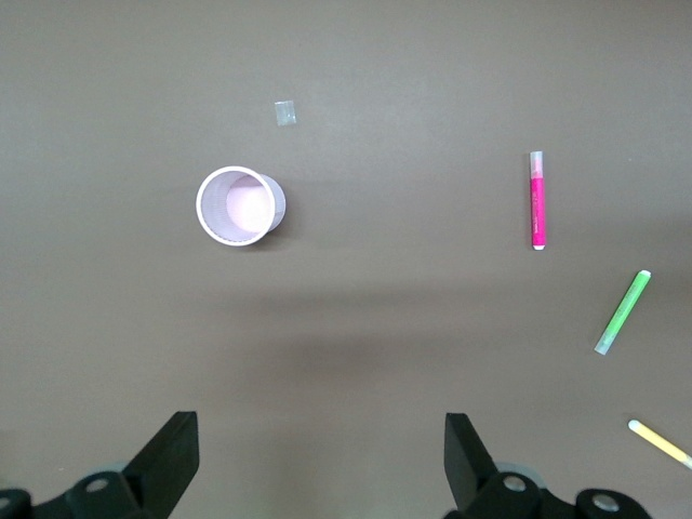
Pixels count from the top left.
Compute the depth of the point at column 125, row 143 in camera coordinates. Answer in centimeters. Maybe 55.9 cm.
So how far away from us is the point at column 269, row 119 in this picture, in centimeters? Maybe 55.3 cm.
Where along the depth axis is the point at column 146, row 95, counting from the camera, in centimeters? 54.9 cm, roughly.
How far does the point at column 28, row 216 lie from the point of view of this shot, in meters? It's roughly 0.575 m from the lens.
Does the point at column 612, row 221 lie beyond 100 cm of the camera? No.
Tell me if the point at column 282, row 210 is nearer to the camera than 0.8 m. Yes.
